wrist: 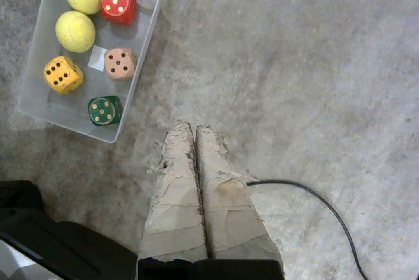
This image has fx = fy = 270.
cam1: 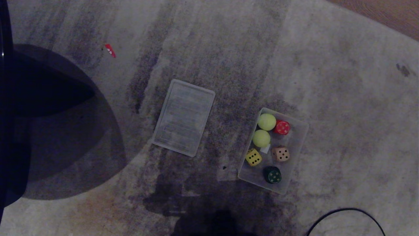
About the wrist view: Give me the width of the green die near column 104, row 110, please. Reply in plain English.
The breadth of the green die near column 104, row 110 is about 0.060 m.

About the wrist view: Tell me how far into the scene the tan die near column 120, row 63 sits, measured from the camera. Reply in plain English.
The distance from the camera to the tan die near column 120, row 63 is 0.457 m.

